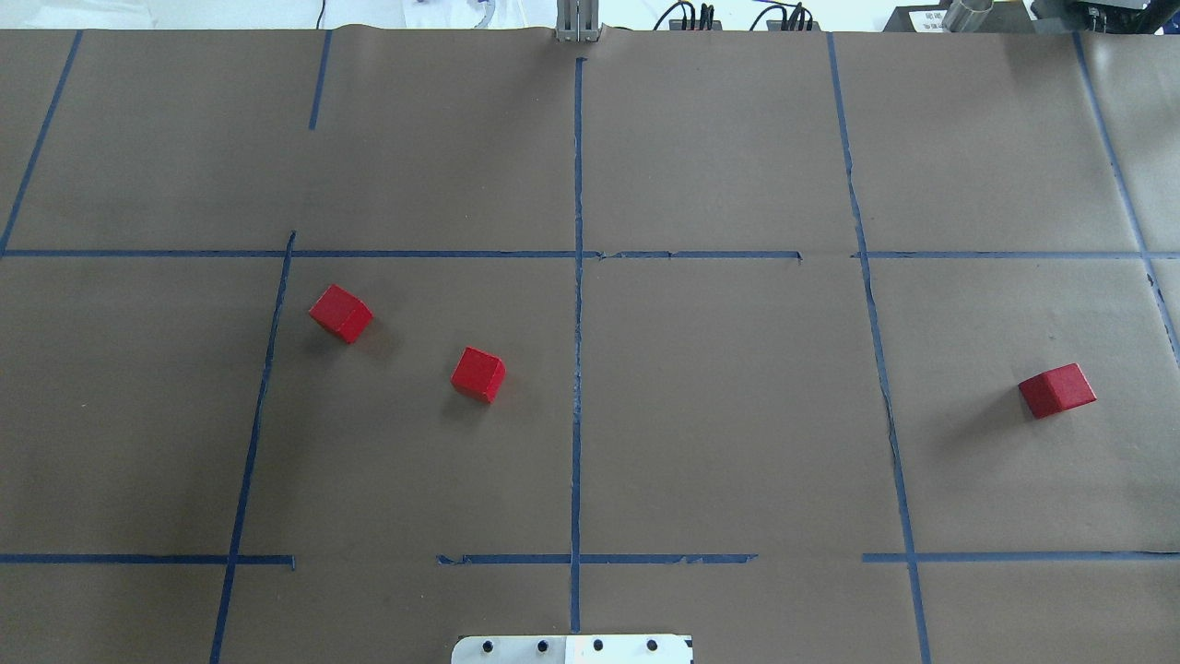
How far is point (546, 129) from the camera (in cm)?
97.2
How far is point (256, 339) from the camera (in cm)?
85.0
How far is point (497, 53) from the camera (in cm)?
102.4
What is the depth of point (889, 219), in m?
0.93
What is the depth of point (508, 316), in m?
0.86
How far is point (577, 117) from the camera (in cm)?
97.9
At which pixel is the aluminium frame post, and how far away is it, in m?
(577, 21), 0.994 m
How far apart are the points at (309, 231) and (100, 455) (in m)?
0.38
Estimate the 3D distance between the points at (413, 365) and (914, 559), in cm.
65.8
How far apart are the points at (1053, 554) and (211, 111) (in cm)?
129.1
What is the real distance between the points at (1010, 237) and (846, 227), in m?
0.23
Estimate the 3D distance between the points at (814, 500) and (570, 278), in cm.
42.2
